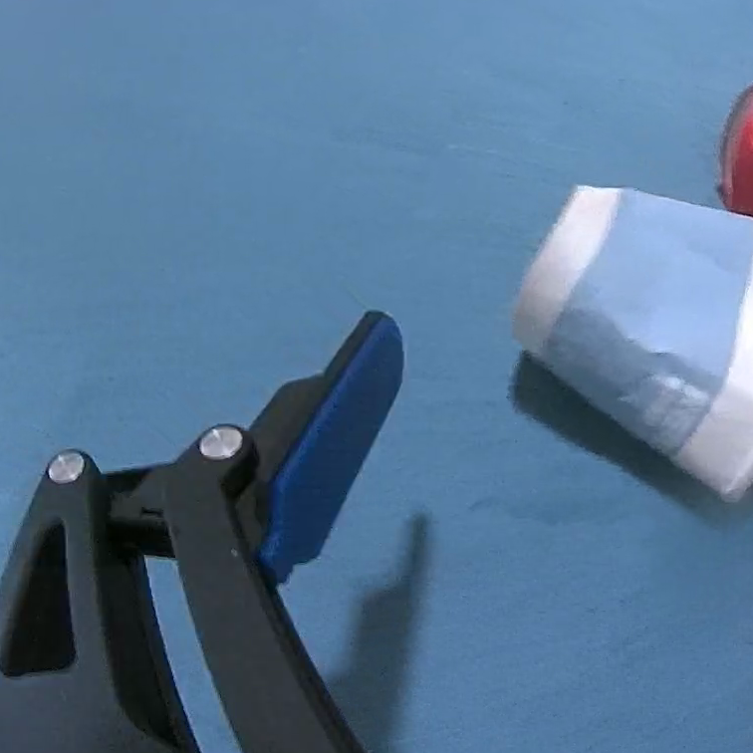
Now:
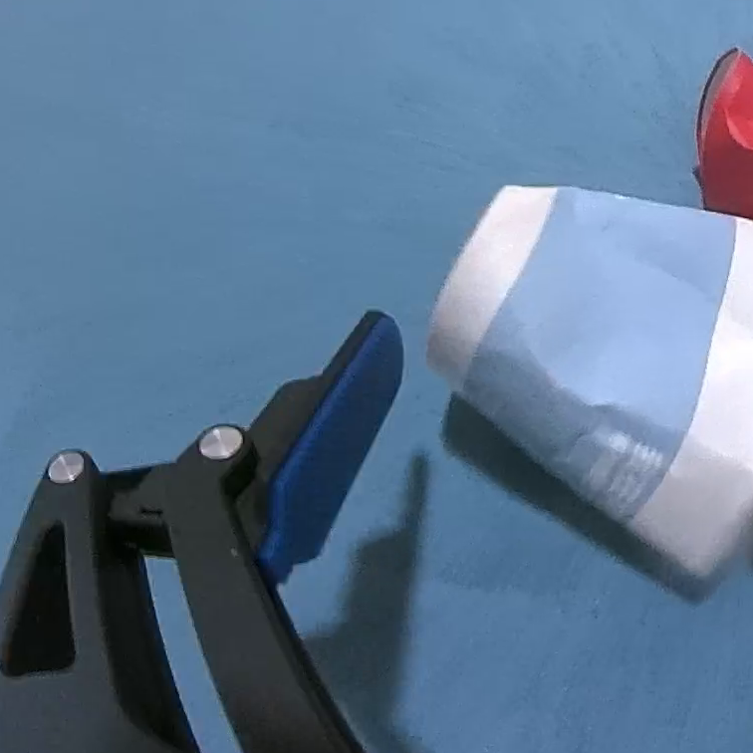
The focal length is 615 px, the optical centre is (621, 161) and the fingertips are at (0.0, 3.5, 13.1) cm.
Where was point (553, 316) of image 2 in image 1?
[621, 285]
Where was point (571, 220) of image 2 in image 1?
[632, 213]
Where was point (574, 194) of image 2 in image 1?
[632, 194]
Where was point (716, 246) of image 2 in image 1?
[743, 240]
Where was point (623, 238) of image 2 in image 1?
[672, 229]
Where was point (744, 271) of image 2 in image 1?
out of view
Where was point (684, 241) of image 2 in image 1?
[718, 235]
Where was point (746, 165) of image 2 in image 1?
out of view
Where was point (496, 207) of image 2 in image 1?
[576, 199]
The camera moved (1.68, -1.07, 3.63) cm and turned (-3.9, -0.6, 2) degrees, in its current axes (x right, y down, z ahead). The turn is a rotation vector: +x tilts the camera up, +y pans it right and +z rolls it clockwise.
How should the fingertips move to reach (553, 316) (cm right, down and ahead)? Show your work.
In image 1: (621, 285)
Lens distortion: small
Without the rotation = (621, 285) rotated by (3.9, 0.6, -2) degrees = (631, 242)
Shift in x = 631 - 553 = 78 px
Pixels from centre = 631 - 621 = 10 px
Depth = (focal length * move right - pixels from centre * move ahead) / shift = (615 * 1.68 - 10 * 3.63) / 78 = (1033.2 - 36.3) / 78 = 996.9 / 78 = 12.8 cm
Right of the camera = (x - centre x) * depth / focal length = (553 - 621) * 12.8 / 615 = -1.4 cm
Down from the camera = (y - centre y) * depth / focal length = (316 - 161) * 12.8 / 615 = 3.2 cm
From the fingertips = (right, down, depth) - fingertips = (-1.4, 3.2, 12.8) - (0.0, 3.5, 13.1) = (-1.4, -0.3, -0.3) cm
Is that point where the fingertips would close? yes
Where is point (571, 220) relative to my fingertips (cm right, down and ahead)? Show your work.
In image 1: (632, 213)
Lens distortion: small
Without the rotation = (632, 213) rotated by (3.9, 0.6, -2) degrees = (639, 171)
Shift in x = 639 - 571 = 68 px
Pixels from centre = 639 - 621 = 18 px
Depth = (focal length * move right - pixels from centre * move ahead) / shift = (615 * 1.68 - 18 * 3.63) / 68 = (1033.2 - 65.34) / 68 = 967.86 / 68 = 14.2 cm
Right of the camera = (x - centre x) * depth / focal length = (571 - 621) * 14.2 / 615 = -1.2 cm
Down from the camera = (y - centre y) * depth / focal length = (220 - 161) * 14.2 / 615 = 1.4 cm
From the fingertips = (right, down, depth) - fingertips = (-1.2, 1.4, 14.2) - (0.0, 3.5, 13.1) = (-1.2, -2.1, 1.1) cm
Is that point where the fingertips would close? no
